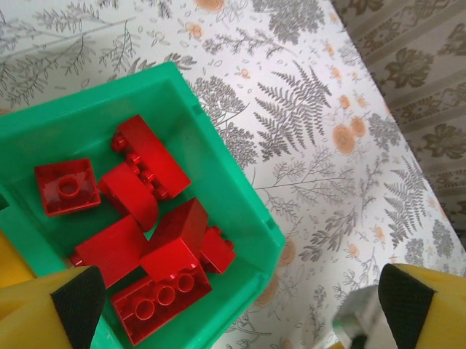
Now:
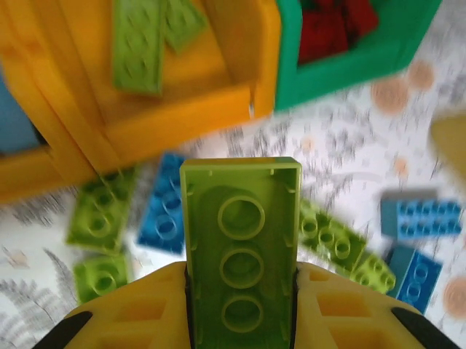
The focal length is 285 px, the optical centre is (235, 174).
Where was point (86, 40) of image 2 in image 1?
out of view
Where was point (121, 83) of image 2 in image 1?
out of view
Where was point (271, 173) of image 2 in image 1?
moved
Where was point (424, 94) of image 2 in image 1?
[290, 267]
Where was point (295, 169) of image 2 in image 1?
moved
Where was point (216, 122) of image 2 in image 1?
out of view
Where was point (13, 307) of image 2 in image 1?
out of view
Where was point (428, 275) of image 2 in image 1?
out of view
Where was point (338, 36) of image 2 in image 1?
[199, 278]
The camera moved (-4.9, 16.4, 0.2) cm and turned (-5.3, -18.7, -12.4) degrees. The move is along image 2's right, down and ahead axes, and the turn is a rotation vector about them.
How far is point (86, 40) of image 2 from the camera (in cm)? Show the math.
Match in image 1: out of view, so can't triangulate
Estimated depth ≈ 19.6 cm
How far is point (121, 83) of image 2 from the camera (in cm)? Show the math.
Match in image 1: out of view, so can't triangulate
Estimated depth ≈ 18.9 cm
